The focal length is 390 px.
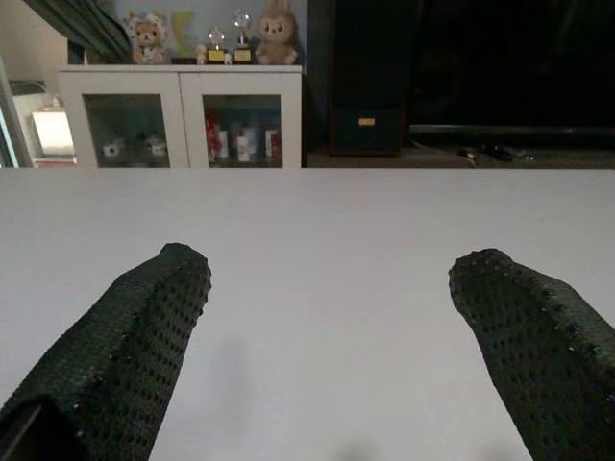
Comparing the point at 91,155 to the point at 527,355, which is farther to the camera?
the point at 91,155

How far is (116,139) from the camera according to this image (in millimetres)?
1157

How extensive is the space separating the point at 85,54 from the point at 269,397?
144.4cm

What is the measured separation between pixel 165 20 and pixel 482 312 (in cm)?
139.2

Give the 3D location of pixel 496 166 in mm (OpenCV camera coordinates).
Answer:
(518, -169, 1058)

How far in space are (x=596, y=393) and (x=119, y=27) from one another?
4.955 feet

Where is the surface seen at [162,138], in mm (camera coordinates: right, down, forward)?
(-422, -265, 1148)

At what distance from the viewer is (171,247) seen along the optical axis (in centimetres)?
10.1

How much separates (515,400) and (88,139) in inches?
49.82

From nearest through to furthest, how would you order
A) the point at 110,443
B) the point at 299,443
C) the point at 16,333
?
the point at 110,443, the point at 299,443, the point at 16,333

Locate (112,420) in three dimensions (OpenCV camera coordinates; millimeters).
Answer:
(-31, 30, 62)

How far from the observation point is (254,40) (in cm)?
125.5

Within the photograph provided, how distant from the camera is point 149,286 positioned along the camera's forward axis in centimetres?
7.6

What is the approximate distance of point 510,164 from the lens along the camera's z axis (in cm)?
106.8

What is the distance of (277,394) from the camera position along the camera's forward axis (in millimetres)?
246

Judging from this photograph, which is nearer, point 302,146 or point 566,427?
point 566,427

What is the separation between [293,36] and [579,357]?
4.392 feet

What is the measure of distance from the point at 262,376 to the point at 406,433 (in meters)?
0.096

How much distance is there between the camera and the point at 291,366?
0.879ft

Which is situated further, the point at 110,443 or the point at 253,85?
the point at 253,85

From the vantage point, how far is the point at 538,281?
7.8cm

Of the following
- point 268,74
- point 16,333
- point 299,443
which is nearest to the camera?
point 299,443

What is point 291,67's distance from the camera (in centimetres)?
105.1
